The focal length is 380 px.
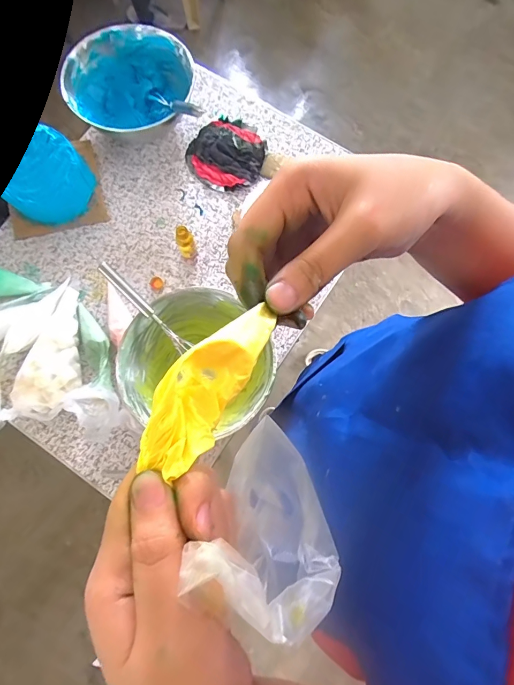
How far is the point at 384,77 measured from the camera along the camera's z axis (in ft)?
5.315

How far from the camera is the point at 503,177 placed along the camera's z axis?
1.524m

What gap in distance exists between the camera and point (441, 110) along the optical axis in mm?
1605

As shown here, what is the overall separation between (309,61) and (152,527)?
1.879 m

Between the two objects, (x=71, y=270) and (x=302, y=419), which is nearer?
(x=302, y=419)

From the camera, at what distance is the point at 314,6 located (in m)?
1.523

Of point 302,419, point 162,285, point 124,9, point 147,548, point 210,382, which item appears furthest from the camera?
point 124,9

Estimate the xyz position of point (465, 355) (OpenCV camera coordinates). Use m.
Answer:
(0.111, 0.007, 0.205)

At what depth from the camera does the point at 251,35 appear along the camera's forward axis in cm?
157.3

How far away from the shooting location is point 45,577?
1.249 metres

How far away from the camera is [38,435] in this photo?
2.171ft

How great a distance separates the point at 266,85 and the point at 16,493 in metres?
1.803

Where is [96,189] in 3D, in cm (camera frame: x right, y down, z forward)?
(-31.5, -30.1, 75.4)

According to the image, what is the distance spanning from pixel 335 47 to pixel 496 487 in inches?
75.12

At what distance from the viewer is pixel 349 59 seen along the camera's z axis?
5.246 ft

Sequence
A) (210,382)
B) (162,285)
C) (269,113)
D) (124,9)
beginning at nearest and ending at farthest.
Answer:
(210,382)
(162,285)
(269,113)
(124,9)

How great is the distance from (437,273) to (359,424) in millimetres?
124

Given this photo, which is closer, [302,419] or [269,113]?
[302,419]

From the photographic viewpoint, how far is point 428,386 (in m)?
0.222

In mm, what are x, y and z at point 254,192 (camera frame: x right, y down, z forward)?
(-5, -294, 756)

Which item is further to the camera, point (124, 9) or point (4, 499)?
point (124, 9)

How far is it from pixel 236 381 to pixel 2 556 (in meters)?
1.527

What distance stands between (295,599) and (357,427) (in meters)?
0.139
